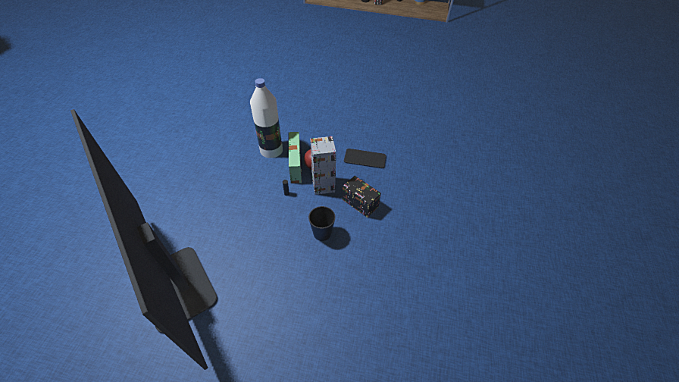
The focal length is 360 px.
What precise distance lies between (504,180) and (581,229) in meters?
0.293

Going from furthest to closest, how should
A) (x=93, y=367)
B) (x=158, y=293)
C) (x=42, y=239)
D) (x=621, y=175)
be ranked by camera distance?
(x=621, y=175) → (x=42, y=239) → (x=93, y=367) → (x=158, y=293)

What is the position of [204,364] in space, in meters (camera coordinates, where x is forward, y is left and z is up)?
(0.798, 0.300, -0.388)

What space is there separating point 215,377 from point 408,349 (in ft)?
1.627

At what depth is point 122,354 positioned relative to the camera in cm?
92.1

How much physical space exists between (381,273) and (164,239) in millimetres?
692

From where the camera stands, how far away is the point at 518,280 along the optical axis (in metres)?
1.079

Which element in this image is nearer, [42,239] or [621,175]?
[42,239]

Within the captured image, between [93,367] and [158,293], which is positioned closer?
[158,293]

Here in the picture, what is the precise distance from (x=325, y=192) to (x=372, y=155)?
0.836 ft

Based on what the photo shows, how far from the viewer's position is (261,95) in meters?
1.172

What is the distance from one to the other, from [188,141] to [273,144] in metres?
0.367

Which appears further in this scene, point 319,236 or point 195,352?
point 319,236

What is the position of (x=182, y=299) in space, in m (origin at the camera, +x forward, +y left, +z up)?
(1.005, 0.442, -0.305)

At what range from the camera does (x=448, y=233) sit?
3.863 ft

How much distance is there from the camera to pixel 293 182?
4.231 ft

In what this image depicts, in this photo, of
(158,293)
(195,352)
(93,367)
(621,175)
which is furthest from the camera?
(621,175)

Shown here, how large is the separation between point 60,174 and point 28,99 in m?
0.544

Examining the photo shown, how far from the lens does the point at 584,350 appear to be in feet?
3.142

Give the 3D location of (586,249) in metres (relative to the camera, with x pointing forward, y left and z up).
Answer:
(1.153, -0.798, -0.189)

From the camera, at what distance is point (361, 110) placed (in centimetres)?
156.6

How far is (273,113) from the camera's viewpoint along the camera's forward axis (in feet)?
4.012

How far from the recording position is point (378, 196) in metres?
1.178
